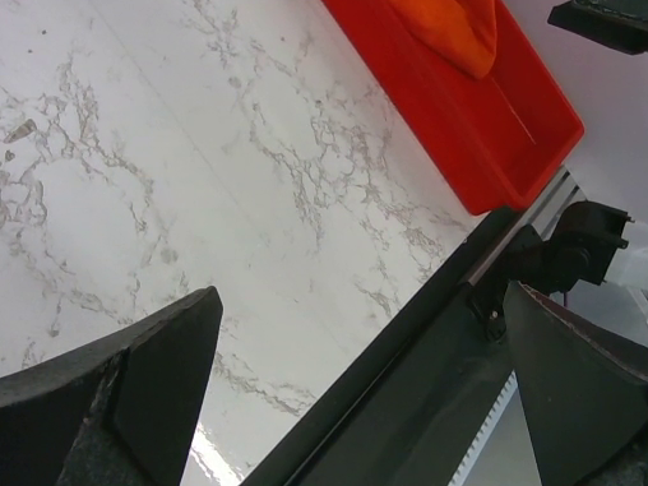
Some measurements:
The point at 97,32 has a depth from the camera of 43 centimetres.
